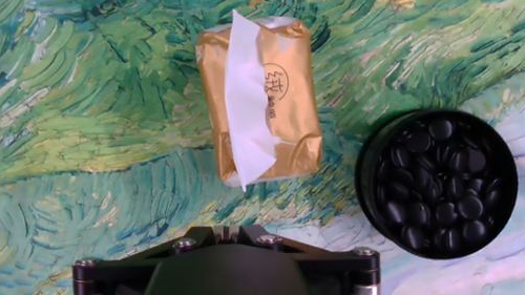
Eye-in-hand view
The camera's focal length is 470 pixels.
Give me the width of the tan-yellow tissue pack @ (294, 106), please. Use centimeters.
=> 8.9
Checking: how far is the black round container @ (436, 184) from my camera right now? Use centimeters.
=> 40.5
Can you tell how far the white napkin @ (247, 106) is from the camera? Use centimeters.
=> 35.8
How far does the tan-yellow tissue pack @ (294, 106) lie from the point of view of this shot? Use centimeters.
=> 39.2
